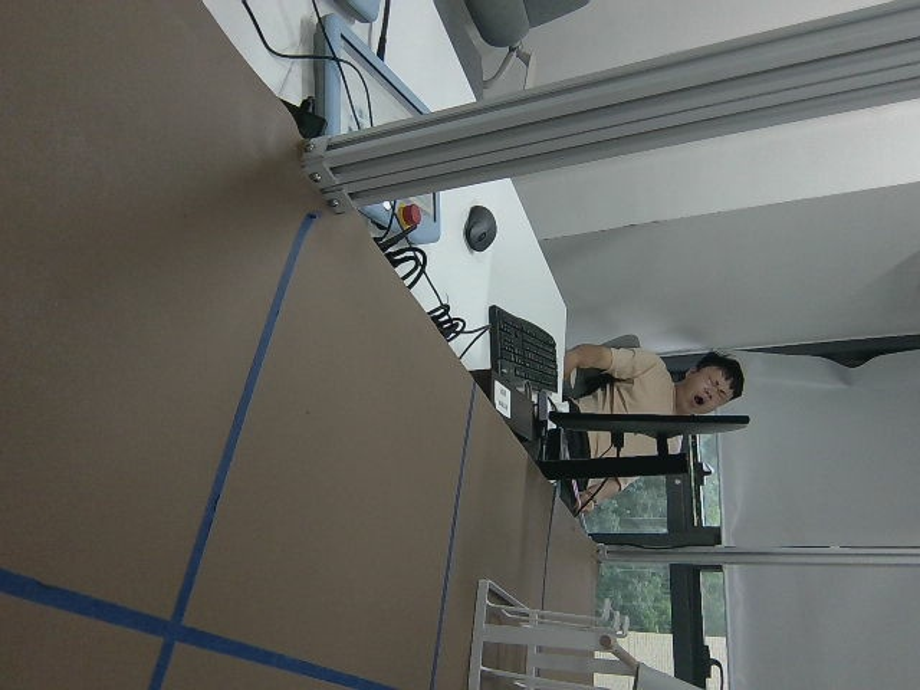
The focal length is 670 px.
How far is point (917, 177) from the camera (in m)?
2.10
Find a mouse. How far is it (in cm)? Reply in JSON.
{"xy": [480, 230], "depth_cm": 123.1}
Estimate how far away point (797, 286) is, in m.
2.63
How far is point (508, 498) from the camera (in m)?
1.00
